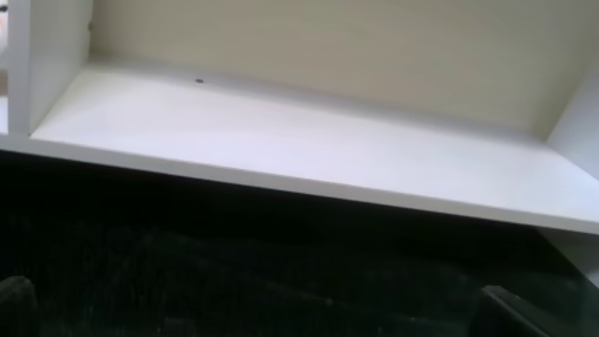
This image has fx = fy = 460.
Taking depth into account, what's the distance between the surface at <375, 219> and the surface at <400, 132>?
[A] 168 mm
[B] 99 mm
[B] 99 mm
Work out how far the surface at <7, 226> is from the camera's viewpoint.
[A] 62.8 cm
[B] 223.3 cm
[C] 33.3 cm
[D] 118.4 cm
[C] 33.3 cm
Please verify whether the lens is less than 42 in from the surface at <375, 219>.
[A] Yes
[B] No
[A] Yes
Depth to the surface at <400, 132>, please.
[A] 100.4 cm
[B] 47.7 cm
[B] 47.7 cm
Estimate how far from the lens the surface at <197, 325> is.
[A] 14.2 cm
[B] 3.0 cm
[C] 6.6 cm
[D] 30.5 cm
[D] 30.5 cm
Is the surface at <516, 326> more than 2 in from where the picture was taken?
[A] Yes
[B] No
[A] Yes
